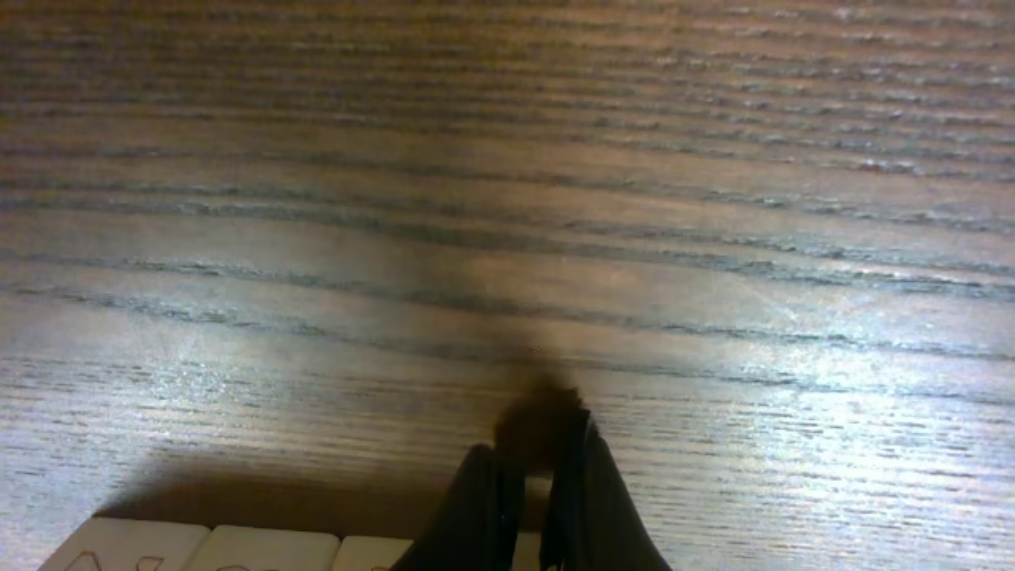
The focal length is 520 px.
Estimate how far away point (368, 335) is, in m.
0.090
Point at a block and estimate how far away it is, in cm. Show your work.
Position in the image: (114, 544)
Edges: (64, 544), (200, 544)
Apparent size = 200 - 64 = 136 px
Actual size: about 2.9 cm
Depth = focal length * actual size / apparent size = 520 * 2.9 / 136 = 11.1 cm
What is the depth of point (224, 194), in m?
0.081
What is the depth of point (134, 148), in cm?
7.9
